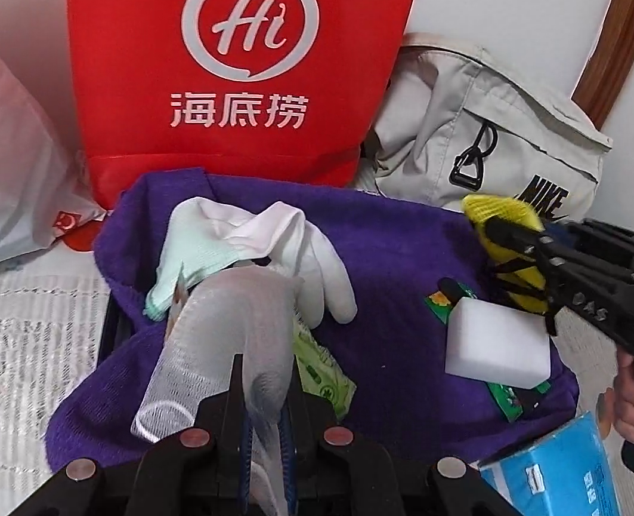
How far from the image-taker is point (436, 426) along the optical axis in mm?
219

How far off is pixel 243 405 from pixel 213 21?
0.682ft

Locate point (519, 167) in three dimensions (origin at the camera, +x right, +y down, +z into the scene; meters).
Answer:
(0.197, -0.087, 0.307)

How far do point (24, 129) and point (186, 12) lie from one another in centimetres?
12.8

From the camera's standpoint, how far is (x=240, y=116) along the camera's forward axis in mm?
241

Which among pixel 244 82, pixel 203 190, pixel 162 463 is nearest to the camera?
pixel 162 463

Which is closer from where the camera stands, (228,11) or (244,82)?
(228,11)

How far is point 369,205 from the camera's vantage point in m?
0.30

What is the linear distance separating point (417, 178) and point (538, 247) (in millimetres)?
159

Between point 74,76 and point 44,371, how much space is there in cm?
18.9

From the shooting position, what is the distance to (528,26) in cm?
37.6

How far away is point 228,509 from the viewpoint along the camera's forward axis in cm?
6.2

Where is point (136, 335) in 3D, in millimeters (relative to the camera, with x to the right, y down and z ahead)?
(-95, 41, 173)

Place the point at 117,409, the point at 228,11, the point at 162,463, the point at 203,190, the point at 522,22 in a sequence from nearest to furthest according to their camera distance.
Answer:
the point at 162,463 → the point at 117,409 → the point at 228,11 → the point at 203,190 → the point at 522,22

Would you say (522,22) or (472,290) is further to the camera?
(522,22)

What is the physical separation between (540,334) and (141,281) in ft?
0.92

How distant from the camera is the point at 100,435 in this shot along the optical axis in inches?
4.94

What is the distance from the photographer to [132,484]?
2.38 inches

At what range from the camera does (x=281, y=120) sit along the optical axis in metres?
0.25

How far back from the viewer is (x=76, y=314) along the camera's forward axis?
0.20m

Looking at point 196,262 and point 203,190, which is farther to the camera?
point 203,190

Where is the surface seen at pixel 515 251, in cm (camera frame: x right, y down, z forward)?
(12.8, -0.5, 21.1)

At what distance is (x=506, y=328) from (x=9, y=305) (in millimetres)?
349
